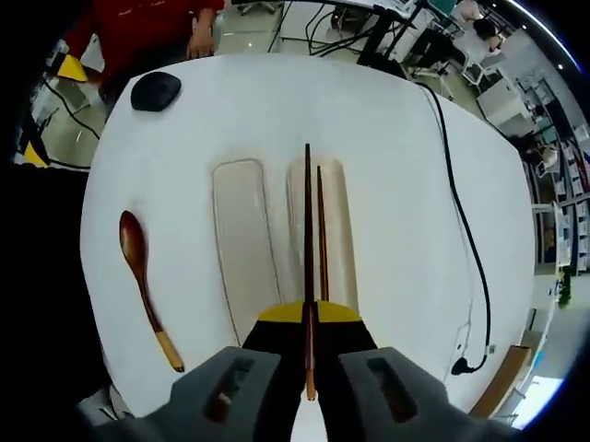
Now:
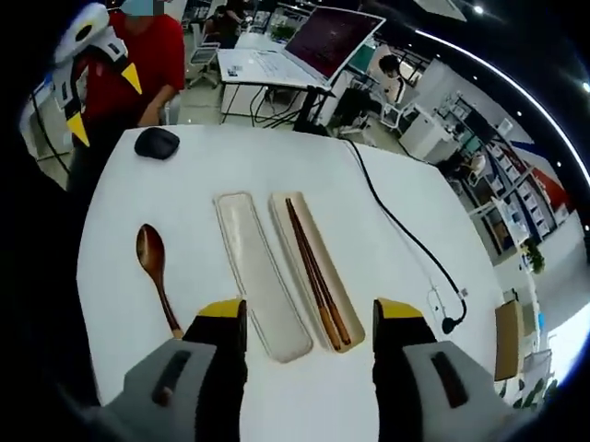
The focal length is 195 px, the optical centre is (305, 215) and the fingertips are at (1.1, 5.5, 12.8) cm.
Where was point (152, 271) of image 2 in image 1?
[134, 265]
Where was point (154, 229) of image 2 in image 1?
[134, 217]
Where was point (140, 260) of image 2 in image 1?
[123, 250]
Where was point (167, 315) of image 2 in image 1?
[150, 313]
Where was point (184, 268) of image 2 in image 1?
[167, 261]
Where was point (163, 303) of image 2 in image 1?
[146, 301]
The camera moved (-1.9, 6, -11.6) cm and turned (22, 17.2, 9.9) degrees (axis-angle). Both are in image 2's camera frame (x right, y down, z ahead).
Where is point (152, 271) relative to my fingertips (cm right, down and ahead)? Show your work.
Same point in image 1: (134, 265)
Lens distortion: too large to triangulate
Depth: about 16.6 cm
Right of the camera: about -17.5 cm
Down from the camera: about 6.4 cm
From the fingertips = (right, down, depth) - fingertips = (-17.5, 6.4, 16.6) - (1.1, 5.5, 12.8) = (-18.6, 0.9, 3.8) cm
Would closing now pinch that exact spot? no
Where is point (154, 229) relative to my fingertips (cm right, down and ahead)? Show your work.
Same point in image 1: (134, 217)
Lens distortion: too large to triangulate
Depth: about 18.8 cm
Right of the camera: about -18.7 cm
Down from the camera: about 1.8 cm
From the fingertips = (right, down, depth) - fingertips = (-18.7, 1.8, 18.8) - (1.1, 5.5, 12.8) = (-19.8, -3.7, 6.0) cm
Would closing now pinch that exact spot? no
